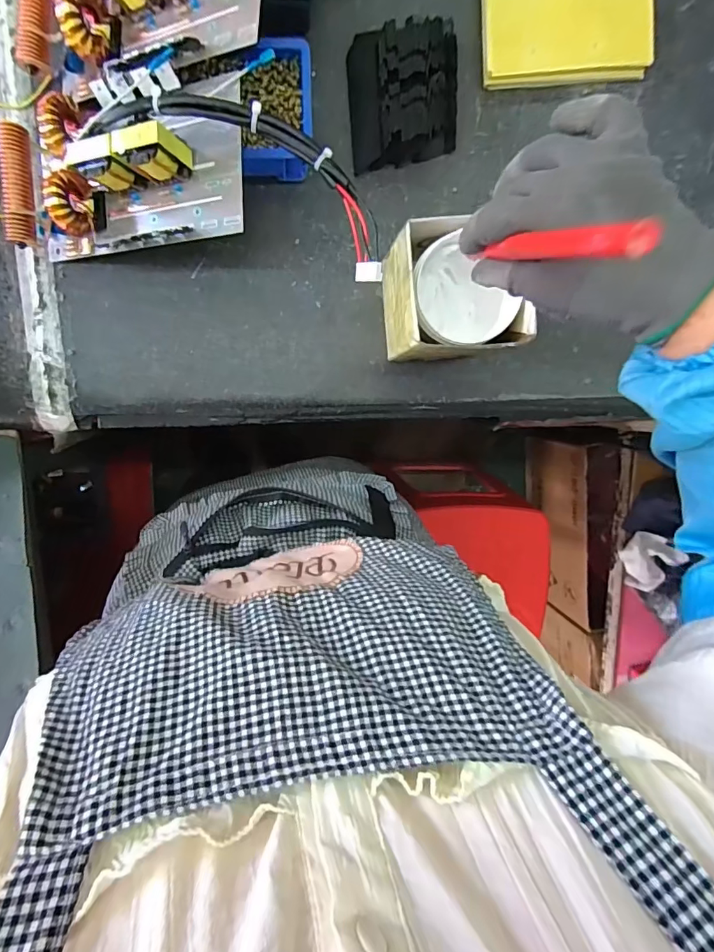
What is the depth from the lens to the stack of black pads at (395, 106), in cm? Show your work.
Edges: (393, 19), (394, 168)
Actual span parallel to the image plane ≈ 14.5 cm
Span in the image = √((394 − 393)² + (168 − 19)²) = 149 px
Focal length ≈ 460 px
Distance from the camera = focal length × actual span ÷ span in the image = 460 × 14.5 ÷ 149 = 44.8 cm
